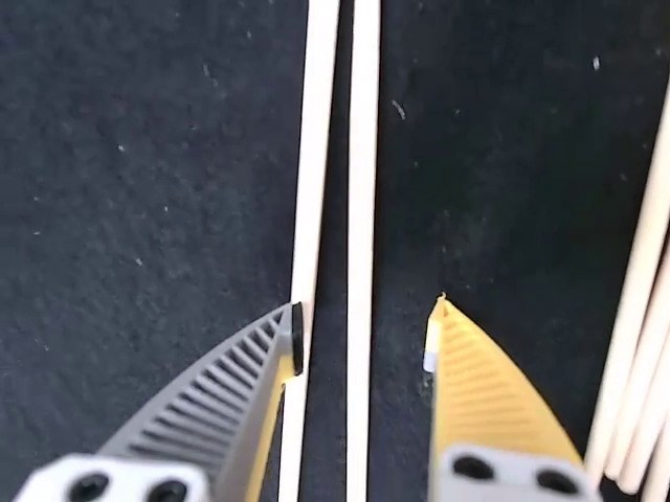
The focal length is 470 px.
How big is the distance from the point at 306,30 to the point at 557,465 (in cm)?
9.3

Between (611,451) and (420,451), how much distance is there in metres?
0.055

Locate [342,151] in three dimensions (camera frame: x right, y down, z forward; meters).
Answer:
(0.004, -0.022, 0.110)

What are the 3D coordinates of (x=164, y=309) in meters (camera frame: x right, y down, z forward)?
(-0.042, 0.017, 0.127)

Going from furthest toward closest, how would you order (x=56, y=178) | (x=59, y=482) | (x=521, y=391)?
(x=56, y=178), (x=521, y=391), (x=59, y=482)

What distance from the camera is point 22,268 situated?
0.402 ft

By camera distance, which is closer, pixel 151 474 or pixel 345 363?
pixel 151 474

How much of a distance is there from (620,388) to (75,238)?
0.149 metres

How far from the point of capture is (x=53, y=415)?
14.1 centimetres

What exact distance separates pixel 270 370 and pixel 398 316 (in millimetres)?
41

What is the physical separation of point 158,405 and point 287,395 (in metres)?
0.054

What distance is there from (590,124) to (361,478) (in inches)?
4.63

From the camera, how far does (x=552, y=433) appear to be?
3.27 inches

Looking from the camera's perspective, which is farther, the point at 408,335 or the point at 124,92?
the point at 408,335

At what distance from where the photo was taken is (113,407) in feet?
0.458

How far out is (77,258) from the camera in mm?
122

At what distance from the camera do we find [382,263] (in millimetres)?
121

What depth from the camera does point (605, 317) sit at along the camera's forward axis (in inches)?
4.96

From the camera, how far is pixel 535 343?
129 mm

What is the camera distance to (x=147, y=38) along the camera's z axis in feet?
0.333

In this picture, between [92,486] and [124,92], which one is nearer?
[92,486]

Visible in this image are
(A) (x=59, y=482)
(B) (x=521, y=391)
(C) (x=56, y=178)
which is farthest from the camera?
(C) (x=56, y=178)

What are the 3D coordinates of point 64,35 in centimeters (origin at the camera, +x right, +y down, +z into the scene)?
(-5.5, -4.5, 10.1)
